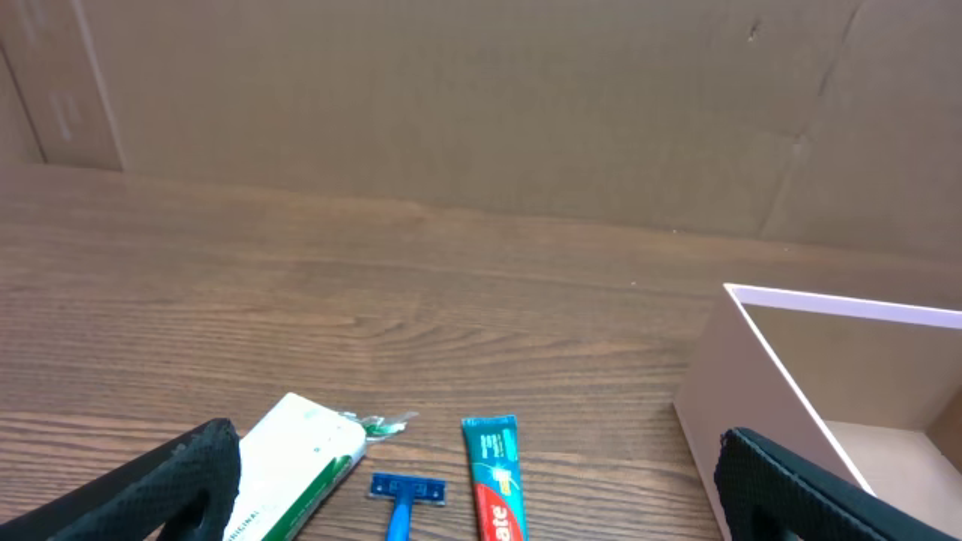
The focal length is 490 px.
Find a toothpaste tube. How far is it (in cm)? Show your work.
Location: (489, 433)
Edges: (473, 481), (520, 477)
Apparent size = sqrt((520 - 473)**2 + (481 - 477)**2) = 47 px
Real size ~ 2.6 cm
Depth = focal length * real size / apparent size = 490 * 2.6 / 47 = 27.1 cm
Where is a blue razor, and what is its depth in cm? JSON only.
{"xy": [409, 489], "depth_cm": 26.0}
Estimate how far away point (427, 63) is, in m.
0.53
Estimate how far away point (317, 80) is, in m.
0.54
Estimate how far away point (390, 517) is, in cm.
25.6
